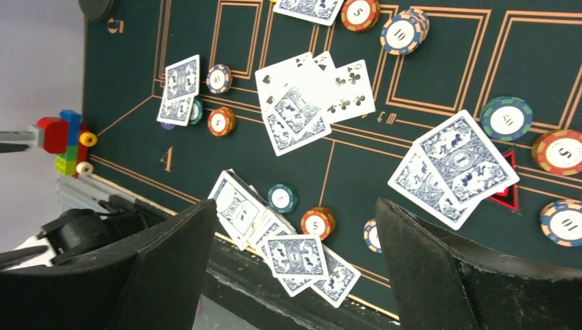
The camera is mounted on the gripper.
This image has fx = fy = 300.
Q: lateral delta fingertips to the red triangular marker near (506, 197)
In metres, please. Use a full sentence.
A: Centering the tool tip on the red triangular marker near (506, 197) calls for a sideways translation of 0.214 m right.
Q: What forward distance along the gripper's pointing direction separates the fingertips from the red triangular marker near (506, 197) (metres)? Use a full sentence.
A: In the gripper's forward direction, the gap from the tips to the red triangular marker near (506, 197) measures 0.100 m.
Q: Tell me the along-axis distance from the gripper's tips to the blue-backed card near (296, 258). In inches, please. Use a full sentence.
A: Along the tool axis, the blue-backed card near (296, 258) sits beyond the tool tip by 4.2 in.
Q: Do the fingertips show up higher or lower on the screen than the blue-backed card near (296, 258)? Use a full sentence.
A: The fingertips are higher in the picture.
